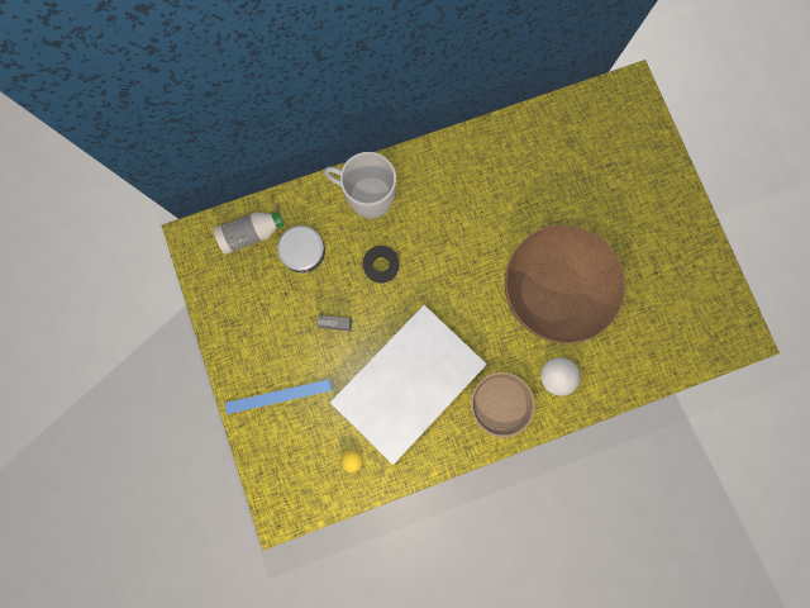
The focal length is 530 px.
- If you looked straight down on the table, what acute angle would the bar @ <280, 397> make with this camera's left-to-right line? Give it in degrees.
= 13
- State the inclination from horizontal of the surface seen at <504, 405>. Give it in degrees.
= 0
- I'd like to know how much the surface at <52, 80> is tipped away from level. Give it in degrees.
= 90
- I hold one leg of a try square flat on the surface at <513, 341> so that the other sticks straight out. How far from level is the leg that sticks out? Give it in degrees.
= 90
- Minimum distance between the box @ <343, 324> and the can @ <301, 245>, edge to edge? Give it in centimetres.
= 9
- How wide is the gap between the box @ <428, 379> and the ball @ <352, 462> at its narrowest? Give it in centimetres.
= 3
